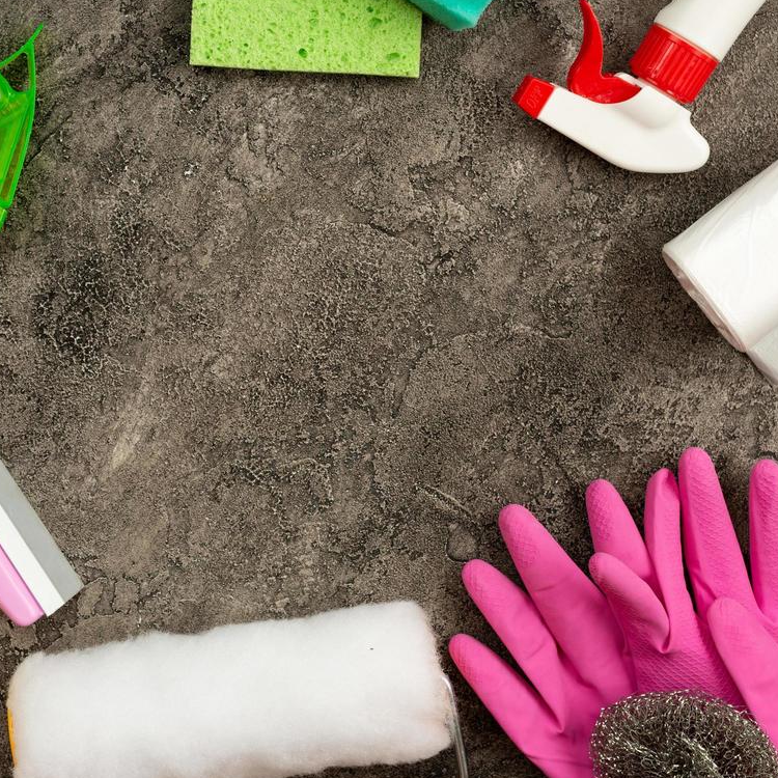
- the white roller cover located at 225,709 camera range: 51.6 cm
